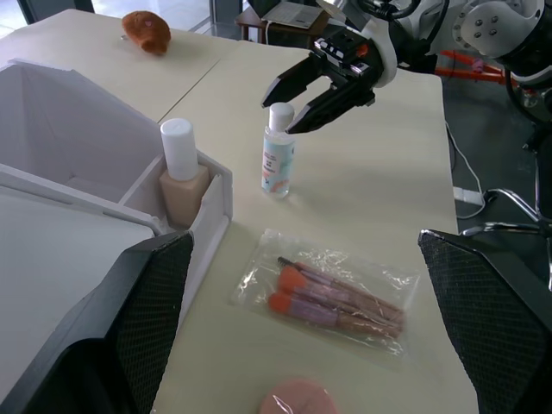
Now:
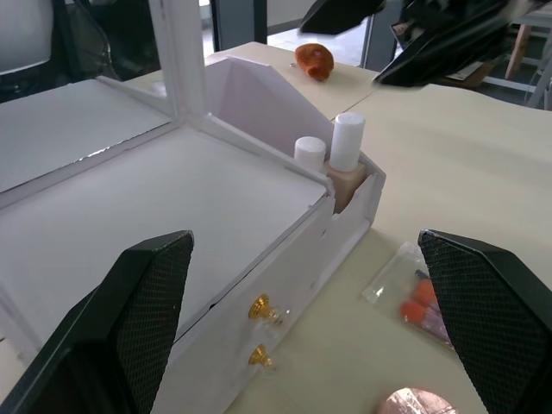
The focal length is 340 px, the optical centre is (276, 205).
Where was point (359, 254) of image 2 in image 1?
[223, 253]
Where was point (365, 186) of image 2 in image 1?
[212, 189]
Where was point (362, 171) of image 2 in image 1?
[206, 174]
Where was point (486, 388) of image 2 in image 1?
on the gripper
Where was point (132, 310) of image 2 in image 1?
on the gripper
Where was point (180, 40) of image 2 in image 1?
out of view
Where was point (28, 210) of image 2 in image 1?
out of view
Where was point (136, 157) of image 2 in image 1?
out of view
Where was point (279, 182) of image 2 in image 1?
[100, 227]
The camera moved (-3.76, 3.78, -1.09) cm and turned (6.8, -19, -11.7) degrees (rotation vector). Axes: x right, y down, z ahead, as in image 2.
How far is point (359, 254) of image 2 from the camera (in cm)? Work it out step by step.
In image 1: (223, 253)
Lens distortion: small
Corrected for the turn = (223, 253) rotated by (-6.8, 19, 11.7) degrees = (323, 295)
Disparity in y = 295 - 254 = 41 px
Pixels from centre = 295 - 205 = 90 px
Depth = (focal length · move down - pixels from centre · move ahead) / disparity = (340 · 3.78 - 90 · (-1.09)) / 41 = (1285.2 - (-98.1)) / 41 = 1383.3 / 41 = 33.7 cm
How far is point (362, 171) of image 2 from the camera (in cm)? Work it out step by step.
In image 1: (206, 174)
Lens distortion: small
Corrected for the turn = (206, 174) rotated by (-6.8, 19, 11.7) degrees = (323, 213)
Disparity in y = 213 - 171 = 42 px
Pixels from centre = 213 - 205 = 8 px
Depth = (focal length · move down - pixels from centre · move ahead) / disparity = (340 · 3.78 - 8 · (-1.09)) / 42 = (1285.2 - (-8.72)) / 42 = 1293.92 / 42 = 30.8 cm
